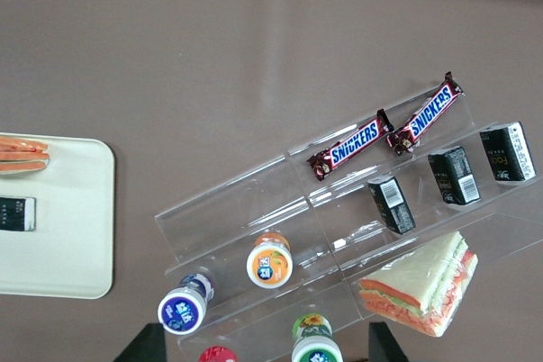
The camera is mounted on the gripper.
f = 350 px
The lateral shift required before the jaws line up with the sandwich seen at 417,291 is 14 centimetres right.
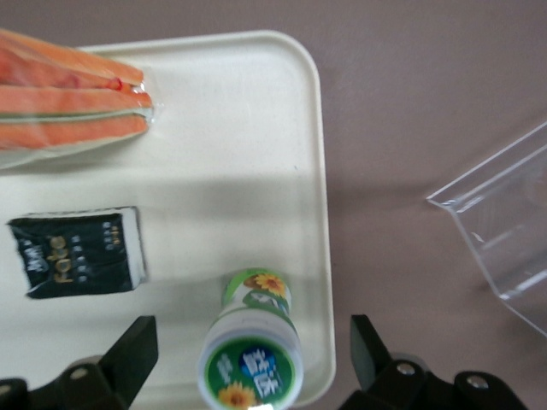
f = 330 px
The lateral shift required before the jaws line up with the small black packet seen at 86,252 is 11 centimetres left.
